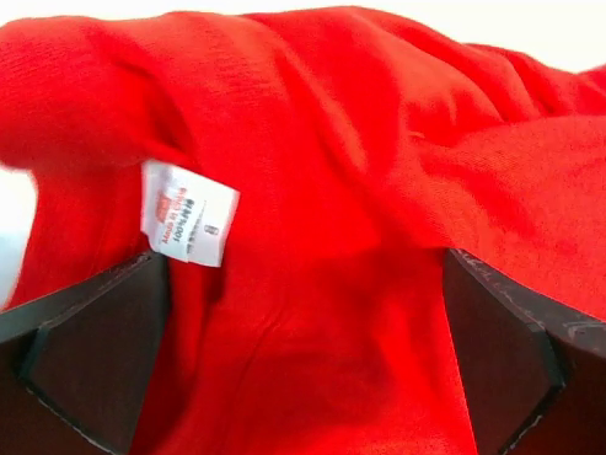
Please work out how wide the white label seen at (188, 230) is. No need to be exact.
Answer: Just about 1 inch.
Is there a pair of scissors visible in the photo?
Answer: No, there is not.
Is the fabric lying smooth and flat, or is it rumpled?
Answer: The fabric is rumpled, with several loose folds.
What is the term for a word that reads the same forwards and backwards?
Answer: Such a word is called a palindrome.
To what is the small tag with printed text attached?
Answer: The red fabric.
